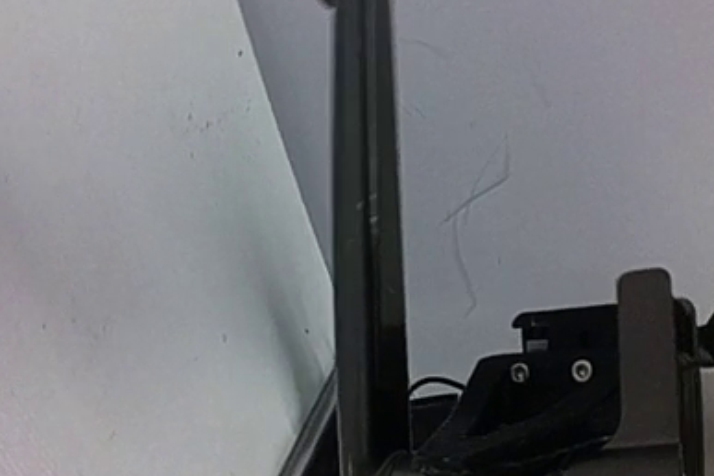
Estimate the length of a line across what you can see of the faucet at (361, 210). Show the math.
Actual size ~ 2.0 cm
Endpoints: (333, 212), (399, 208)
Size in the image = sqrt((399 - 333)**2 + (212 - 208)**2) = 66 px
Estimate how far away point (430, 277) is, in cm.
71.6
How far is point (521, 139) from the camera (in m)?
0.649
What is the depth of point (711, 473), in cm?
16.3
